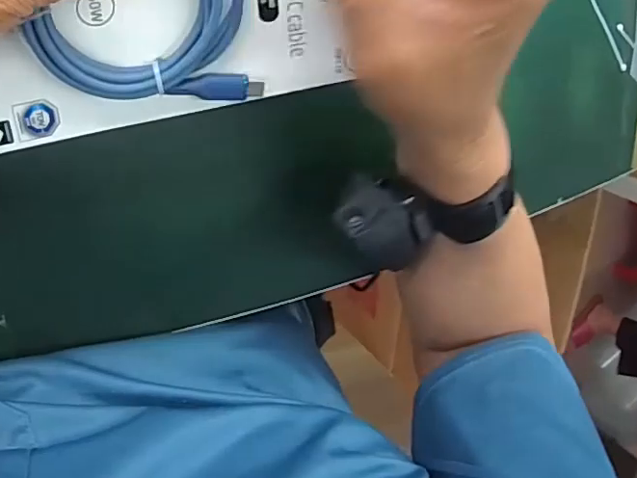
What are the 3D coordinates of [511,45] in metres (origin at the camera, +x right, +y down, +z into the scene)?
(0.070, -0.064, 0.194)

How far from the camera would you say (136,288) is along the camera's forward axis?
302 mm

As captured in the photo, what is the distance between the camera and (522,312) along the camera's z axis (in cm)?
36.2

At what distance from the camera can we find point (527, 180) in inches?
16.67

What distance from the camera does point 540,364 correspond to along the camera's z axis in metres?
0.342

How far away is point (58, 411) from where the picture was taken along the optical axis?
0.259 m

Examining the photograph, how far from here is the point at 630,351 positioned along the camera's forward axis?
2063 mm

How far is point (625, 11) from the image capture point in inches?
16.67

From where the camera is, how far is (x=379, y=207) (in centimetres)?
27.3

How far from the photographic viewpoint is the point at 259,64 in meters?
0.230
